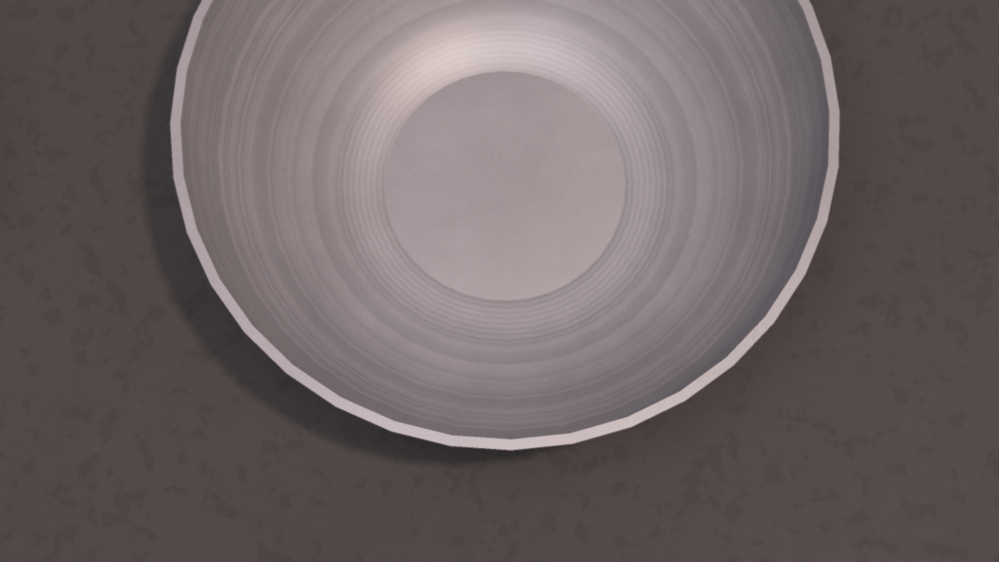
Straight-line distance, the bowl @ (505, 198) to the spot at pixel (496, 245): 0.6 inches.
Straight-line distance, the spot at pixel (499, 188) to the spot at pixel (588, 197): 1.2 inches.
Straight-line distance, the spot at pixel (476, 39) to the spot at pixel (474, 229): 2.6 inches.
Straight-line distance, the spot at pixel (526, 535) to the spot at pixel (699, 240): 4.3 inches.
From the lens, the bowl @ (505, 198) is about 21.8 inches away.
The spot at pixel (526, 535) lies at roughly 20.8 inches from the camera.
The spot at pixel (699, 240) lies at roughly 21.1 inches from the camera.
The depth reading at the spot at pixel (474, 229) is 21.7 inches.
